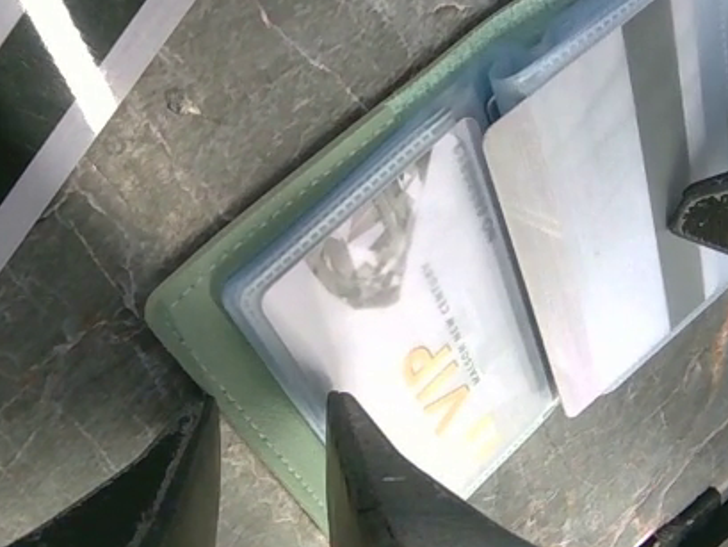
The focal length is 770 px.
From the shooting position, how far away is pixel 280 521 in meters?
0.172

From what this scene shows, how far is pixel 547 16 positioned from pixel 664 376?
0.134 m

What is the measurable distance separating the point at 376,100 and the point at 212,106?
1.31 inches

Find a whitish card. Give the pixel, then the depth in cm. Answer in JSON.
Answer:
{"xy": [602, 225], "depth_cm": 17.3}

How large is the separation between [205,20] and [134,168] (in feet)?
0.084

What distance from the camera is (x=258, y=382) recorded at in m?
0.145

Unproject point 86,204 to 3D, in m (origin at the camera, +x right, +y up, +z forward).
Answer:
(-0.044, 0.011, 0.119)

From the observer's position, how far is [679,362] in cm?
24.7

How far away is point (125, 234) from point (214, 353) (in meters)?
0.028

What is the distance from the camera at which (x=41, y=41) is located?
107 mm

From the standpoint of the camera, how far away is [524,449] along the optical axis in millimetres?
217

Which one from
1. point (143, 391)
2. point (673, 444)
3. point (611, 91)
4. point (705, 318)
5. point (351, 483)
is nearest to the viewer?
point (351, 483)

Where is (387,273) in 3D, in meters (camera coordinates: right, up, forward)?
(0.004, 0.000, 0.147)

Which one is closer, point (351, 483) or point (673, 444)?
point (351, 483)

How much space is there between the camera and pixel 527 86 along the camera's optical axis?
0.482 ft

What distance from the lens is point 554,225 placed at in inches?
6.48

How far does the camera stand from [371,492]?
95 millimetres

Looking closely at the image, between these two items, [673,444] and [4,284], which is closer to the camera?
[4,284]
